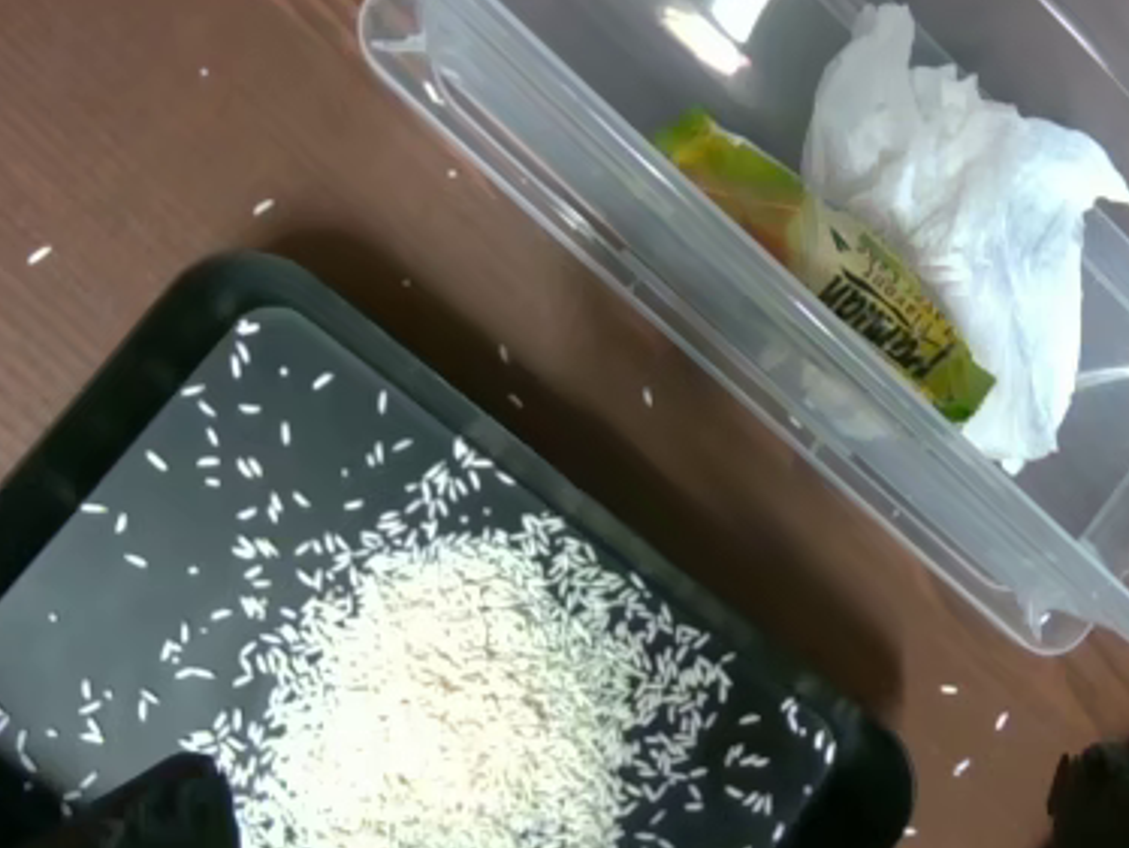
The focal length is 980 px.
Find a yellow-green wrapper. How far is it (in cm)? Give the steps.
Position in the image: (822, 242)
Edge pixels: (687, 117), (982, 394)
Apparent span = sqrt((982 - 687)^2 + (394 - 117)^2) = 405 px
Real span ≈ 13.0 cm
Distance = focal length * real span / apparent span = 980 * 13.0 / 405 = 31.5 cm
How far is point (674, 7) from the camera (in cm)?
33.4
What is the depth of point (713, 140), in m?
0.32
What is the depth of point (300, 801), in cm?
30.6
